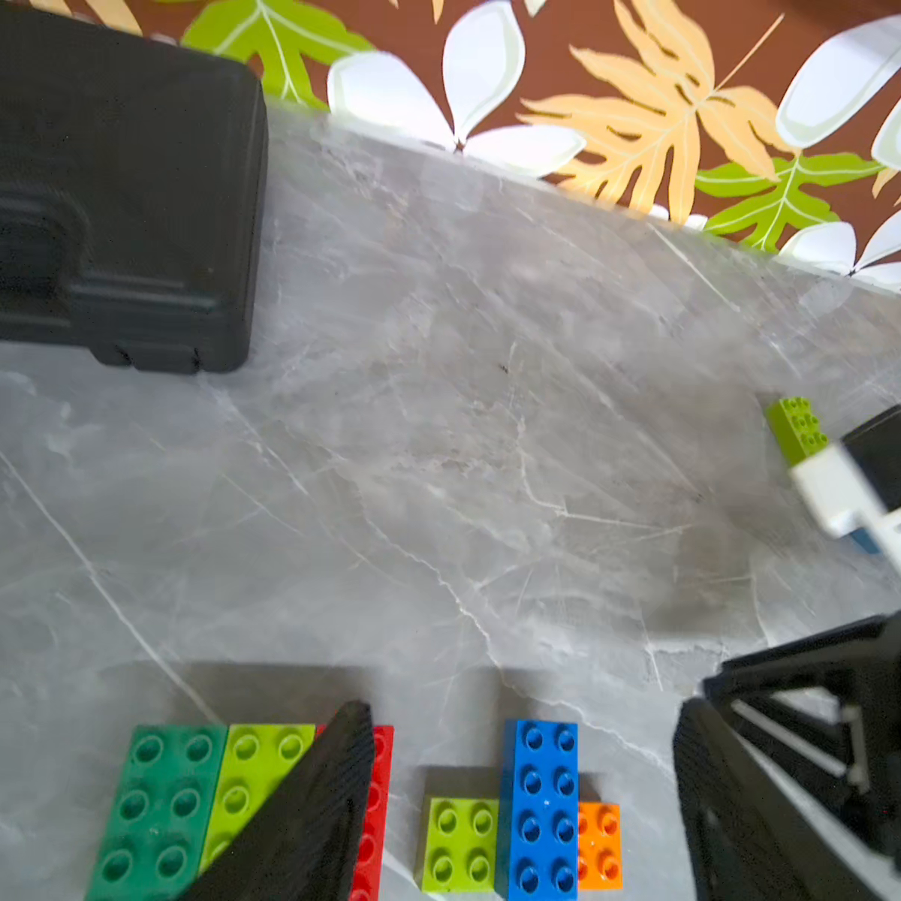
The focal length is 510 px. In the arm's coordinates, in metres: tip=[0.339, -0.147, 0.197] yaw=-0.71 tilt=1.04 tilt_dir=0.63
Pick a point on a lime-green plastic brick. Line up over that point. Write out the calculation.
Lime-green plastic brick: pixel (459, 861)
Going straight down, the gripper lands at: (388, 748)
Error right in the picture ≈ 0.034 m
Error up in the picture ≈ -0.041 m
Picture right, in the arm's axes = (cos(yaw), sin(yaw)) = (cos(-0.71), sin(-0.71)) = (0.758, -0.652)
Picture up, in the arm's axes = (-sin(yaw), cos(yaw)) = (0.652, 0.758)
Move = error right × picture right + error up × picture up = 0.034 × (0.758, -0.652) + (-0.041) × (0.652, 0.758) = (-0.001, -0.053) m
New position = tip + move = (0.339, -0.147) + (-0.001, -0.053) = (0.338, -0.200) m
Distance to move = √((-0.001)² + (-0.053)²) = 0.053 m
Lined up already (within 0.02 m)? 0.053 ≥ 0.02, so no
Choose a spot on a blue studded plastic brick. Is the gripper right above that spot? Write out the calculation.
Blue studded plastic brick: pixel (534, 824)
Going straight down, the gripper lands at: (388, 748)
Error right in the picture ≈ 0.061 m
Error up in the picture ≈ -0.028 m
Picture right, in the arm's axes = (cos(yaw), sin(yaw)) = (cos(-0.71), sin(-0.71)) = (0.758, -0.652)
Picture up, in the arm's axes = (-sin(yaw), cos(yaw)) = (0.652, 0.758)
Move = error right × picture right + error up × picture up = 0.061 × (0.758, -0.652) + (-0.028) × (0.652, 0.758) = (0.028, -0.061) m
New position = tip + move = (0.339, -0.147) + (0.028, -0.061) = (0.367, -0.208) m
Distance to move = √(0.028² + (-0.061)²) = 0.067 m
Lined up (within 0.02 m)? 0.067 ≥ 0.02, so no
